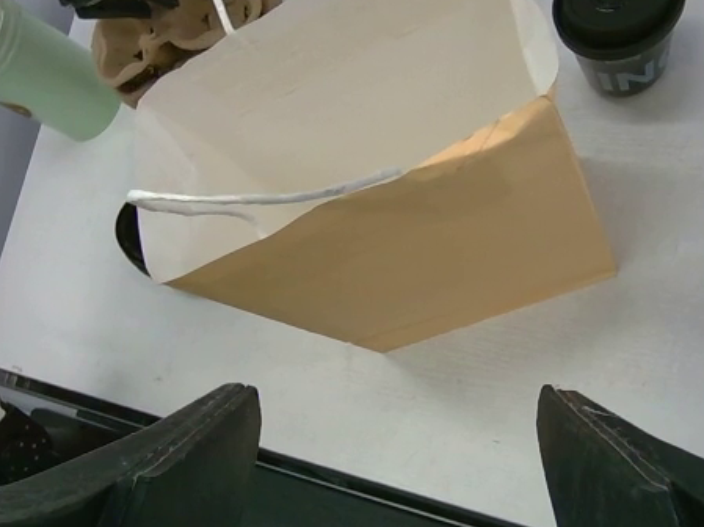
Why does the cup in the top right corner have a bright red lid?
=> The lid on that cup is actually black, not red.
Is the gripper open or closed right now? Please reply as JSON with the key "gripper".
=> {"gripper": "open"}
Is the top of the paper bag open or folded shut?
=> Open at the top
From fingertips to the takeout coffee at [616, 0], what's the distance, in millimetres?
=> about 375 mm
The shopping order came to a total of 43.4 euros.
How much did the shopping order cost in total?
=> 43.4 euros
